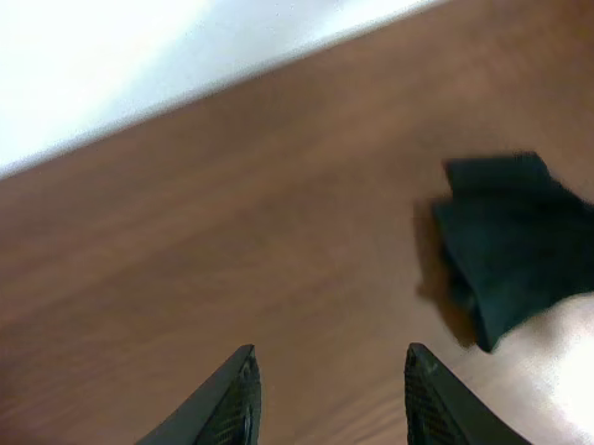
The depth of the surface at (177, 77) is 17 inches.
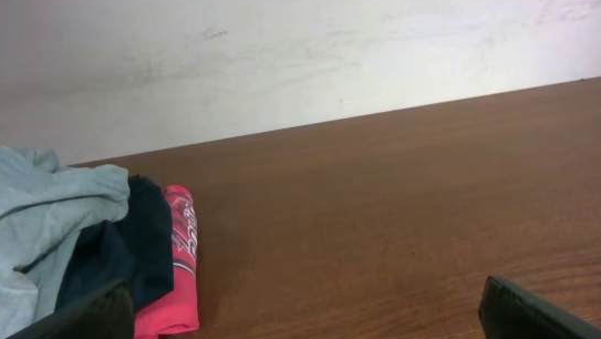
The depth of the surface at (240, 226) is 16 inches.
